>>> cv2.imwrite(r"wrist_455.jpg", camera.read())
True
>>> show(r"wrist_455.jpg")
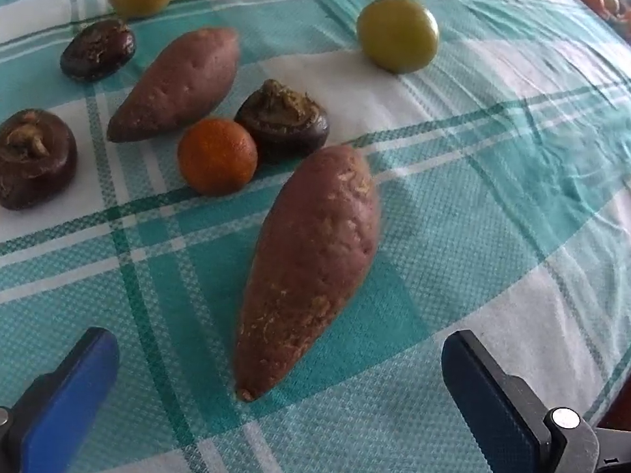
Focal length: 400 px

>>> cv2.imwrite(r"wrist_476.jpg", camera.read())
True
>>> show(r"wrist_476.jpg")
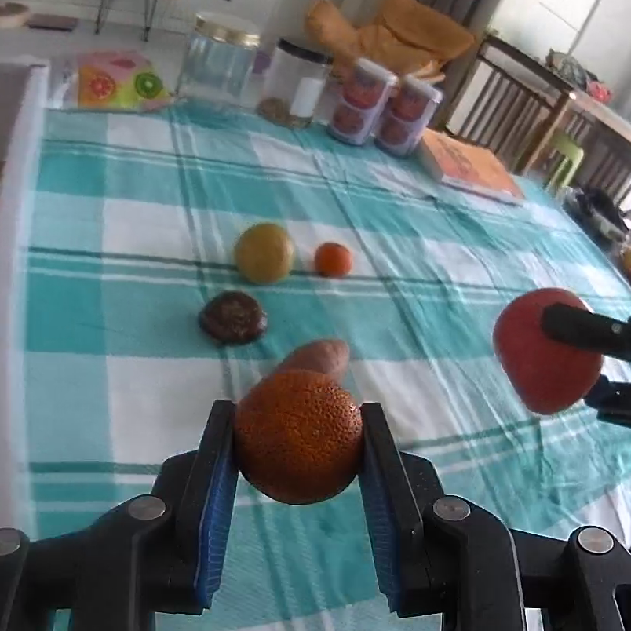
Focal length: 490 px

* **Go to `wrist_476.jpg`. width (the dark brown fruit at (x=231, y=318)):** 2 inches
